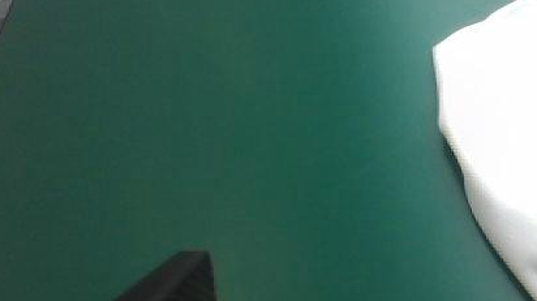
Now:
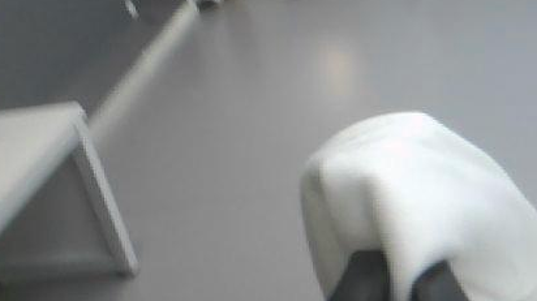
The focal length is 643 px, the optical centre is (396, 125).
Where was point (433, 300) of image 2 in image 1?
on the gripper
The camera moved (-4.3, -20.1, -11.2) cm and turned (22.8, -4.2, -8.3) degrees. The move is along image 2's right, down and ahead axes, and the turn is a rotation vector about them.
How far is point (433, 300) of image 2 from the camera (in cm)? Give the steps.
In image 1: it moves with the camera, so can't triangulate
Depth by eye ≈ 9.5 cm
